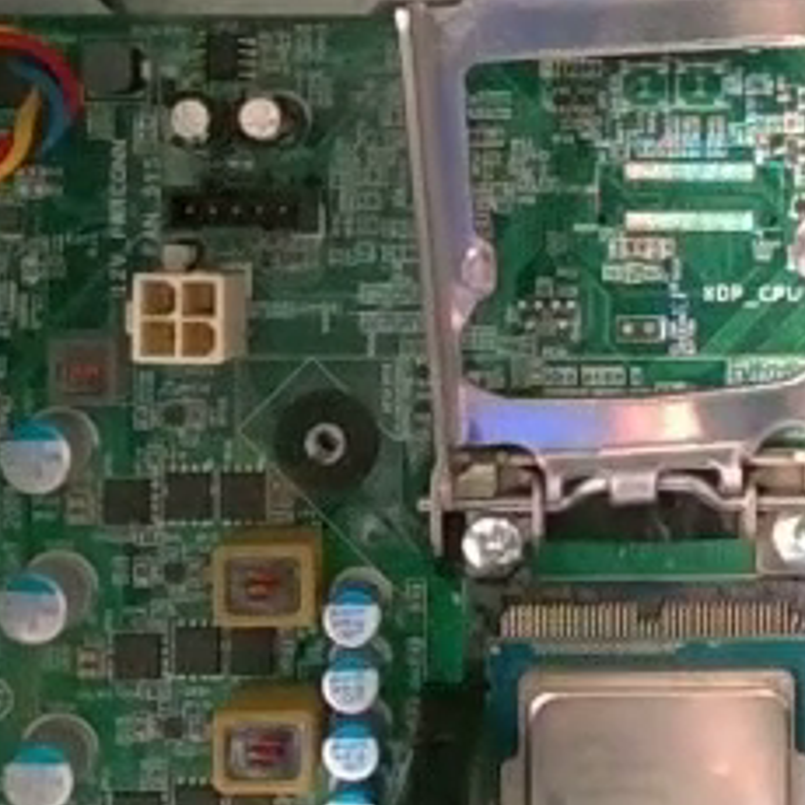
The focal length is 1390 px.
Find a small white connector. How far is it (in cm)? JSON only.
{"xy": [190, 313], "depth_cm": 14.8}
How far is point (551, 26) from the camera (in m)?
0.134
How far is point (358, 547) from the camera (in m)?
0.159
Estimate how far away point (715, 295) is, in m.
0.160
